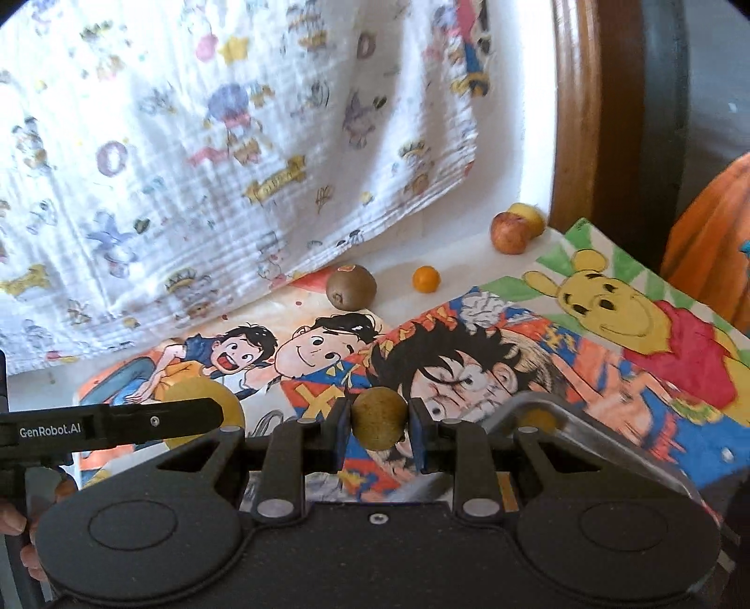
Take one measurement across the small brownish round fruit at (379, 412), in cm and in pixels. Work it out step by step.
Actual span ~ 2.6 cm
Opposite edges: (379, 387), (379, 451)
Apparent span = 451 - 387 = 64 px
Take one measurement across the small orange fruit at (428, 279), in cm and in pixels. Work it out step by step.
Actual span ~ 3.5 cm
Opposite edges: (411, 279), (440, 279)
Apparent span = 440 - 411 = 29 px
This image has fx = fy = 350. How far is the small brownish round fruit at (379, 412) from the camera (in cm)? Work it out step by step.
Depth = focal length * actual span / apparent span = 350 * 2.6 / 64 = 14.2 cm
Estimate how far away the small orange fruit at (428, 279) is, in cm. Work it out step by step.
Depth = focal length * actual span / apparent span = 350 * 3.5 / 29 = 42.2 cm
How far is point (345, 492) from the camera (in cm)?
23.3
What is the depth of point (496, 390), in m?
0.30
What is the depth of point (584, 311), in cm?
37.2
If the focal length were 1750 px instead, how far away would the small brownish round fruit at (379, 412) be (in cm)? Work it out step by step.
Depth = focal length * actual span / apparent span = 1750 * 2.6 / 64 = 71.1 cm
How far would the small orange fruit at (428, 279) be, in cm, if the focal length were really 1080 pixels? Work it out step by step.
Depth = focal length * actual span / apparent span = 1080 * 3.5 / 29 = 130.3 cm
